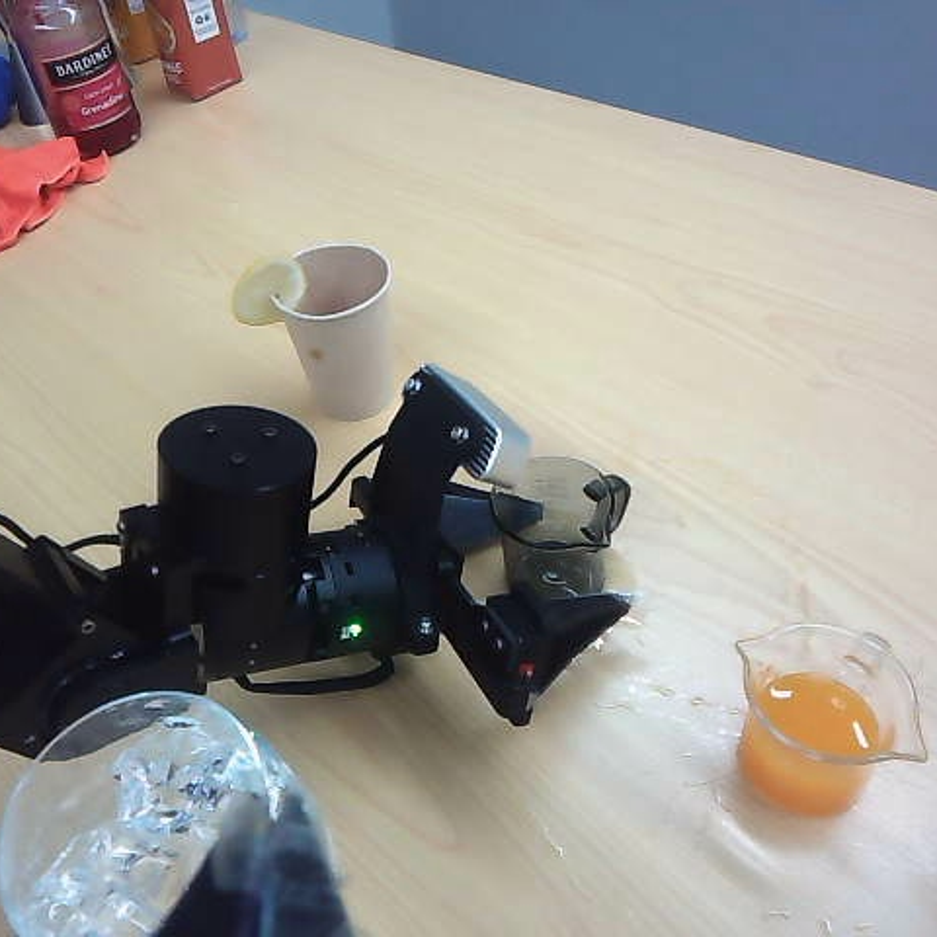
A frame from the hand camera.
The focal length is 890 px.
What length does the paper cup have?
Roughly 0.11 meters.
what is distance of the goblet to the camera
Roughly 0.23 meters.
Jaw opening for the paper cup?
Roughly 0.06 meters.
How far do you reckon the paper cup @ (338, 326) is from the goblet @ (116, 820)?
Roughly 0.33 meters.
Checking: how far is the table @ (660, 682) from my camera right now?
Roughly 0.42 meters.
